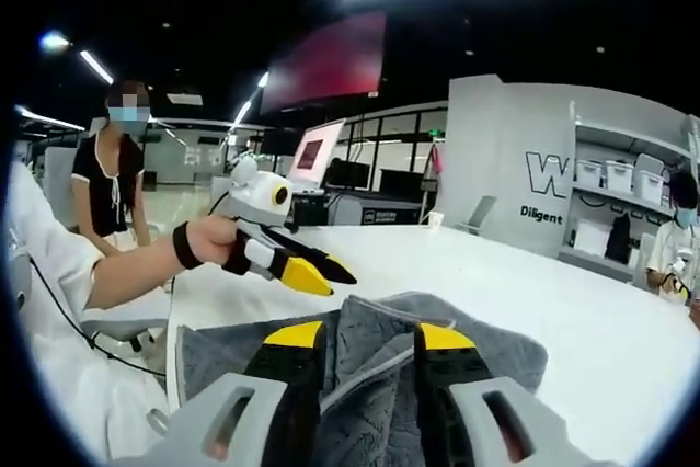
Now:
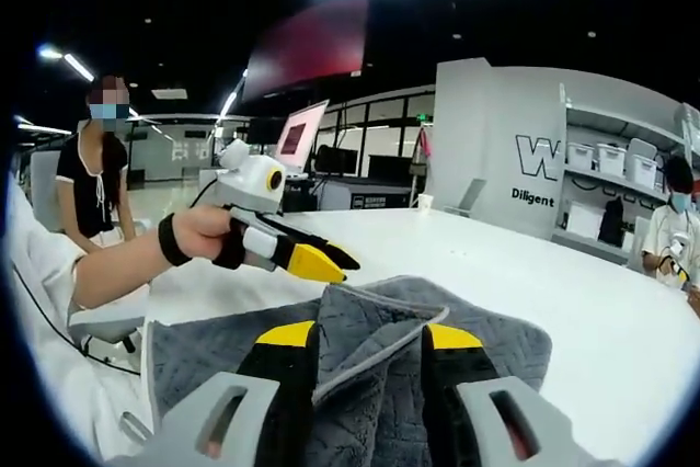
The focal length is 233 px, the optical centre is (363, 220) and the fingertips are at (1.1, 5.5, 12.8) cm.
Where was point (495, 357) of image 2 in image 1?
[492, 364]
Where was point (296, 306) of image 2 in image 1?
[316, 316]
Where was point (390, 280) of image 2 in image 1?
[402, 295]
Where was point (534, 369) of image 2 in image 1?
[529, 378]
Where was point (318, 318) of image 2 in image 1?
[338, 327]
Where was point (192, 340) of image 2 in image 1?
[218, 344]
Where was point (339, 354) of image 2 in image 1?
[357, 359]
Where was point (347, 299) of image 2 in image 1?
[364, 311]
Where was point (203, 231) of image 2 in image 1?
[214, 239]
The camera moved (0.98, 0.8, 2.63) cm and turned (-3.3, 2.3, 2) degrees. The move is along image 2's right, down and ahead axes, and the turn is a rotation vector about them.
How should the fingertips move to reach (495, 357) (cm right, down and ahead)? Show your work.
Match in image 1: (492, 364)
Lens distortion: too large to triangulate
Depth by eye ≈ 16.0 cm
Right of the camera ≈ 12.1 cm
Down from the camera ≈ 12.7 cm
From the fingertips = (right, down, depth) − fingertips = (12.1, 12.7, 16.0) − (1.1, 5.5, 12.8) = (11.0, 7.2, 3.2) cm
If I closed now, would that point be between the fingertips? no
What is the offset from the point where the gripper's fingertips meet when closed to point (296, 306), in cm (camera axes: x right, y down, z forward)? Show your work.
Match in image 1: (316, 316)
Lens distortion: too large to triangulate
Depth by eye ≈ 23.9 cm
Right of the camera ≈ -7.5 cm
Down from the camera ≈ 9.6 cm
From the fingertips = (right, down, depth) − fingertips = (-7.5, 9.6, 23.9) − (1.1, 5.5, 12.8) = (-8.6, 4.1, 11.1) cm
If I closed now, would that point be between the fingertips? no
